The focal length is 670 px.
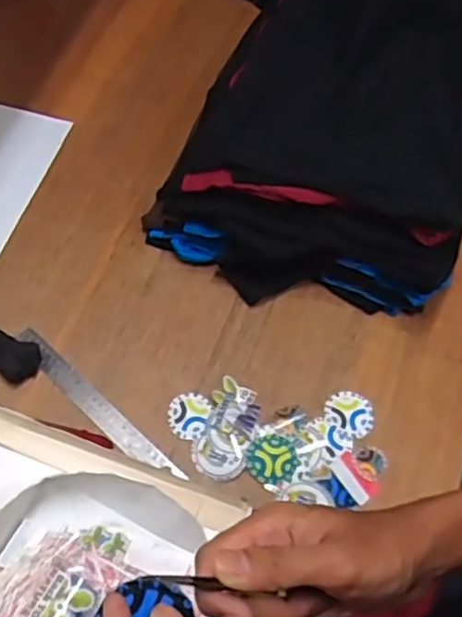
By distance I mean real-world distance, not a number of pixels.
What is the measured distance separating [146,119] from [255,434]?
49.7 centimetres

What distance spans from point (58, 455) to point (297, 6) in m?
0.924

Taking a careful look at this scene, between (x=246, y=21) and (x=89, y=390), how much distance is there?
675mm

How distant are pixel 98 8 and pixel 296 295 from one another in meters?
0.628

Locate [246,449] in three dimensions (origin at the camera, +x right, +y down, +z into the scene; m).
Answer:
(0.017, 0.157, 0.751)

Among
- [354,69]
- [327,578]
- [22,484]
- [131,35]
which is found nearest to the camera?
[327,578]

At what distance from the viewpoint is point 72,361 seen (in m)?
0.793

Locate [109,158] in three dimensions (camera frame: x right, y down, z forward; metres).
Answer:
(-0.175, -0.216, 0.960)

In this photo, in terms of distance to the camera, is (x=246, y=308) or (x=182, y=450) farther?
(x=246, y=308)

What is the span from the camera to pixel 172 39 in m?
1.082

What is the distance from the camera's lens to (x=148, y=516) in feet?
1.789

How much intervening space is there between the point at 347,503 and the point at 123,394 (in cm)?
27.6

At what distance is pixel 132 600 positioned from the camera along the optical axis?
319mm

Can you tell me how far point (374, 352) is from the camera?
82.1 cm

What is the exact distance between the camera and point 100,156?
37.98 inches

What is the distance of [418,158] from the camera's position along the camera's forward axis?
82.0 cm

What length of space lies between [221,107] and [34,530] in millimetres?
590

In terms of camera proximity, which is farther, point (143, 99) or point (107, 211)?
point (143, 99)

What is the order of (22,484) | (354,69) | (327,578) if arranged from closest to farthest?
(327,578), (22,484), (354,69)

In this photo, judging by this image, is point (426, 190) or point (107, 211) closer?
point (426, 190)

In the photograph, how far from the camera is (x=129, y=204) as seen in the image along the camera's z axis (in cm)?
91.0

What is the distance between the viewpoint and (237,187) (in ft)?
2.519

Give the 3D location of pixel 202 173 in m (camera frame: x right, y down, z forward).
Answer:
(-0.034, -0.158, 0.784)
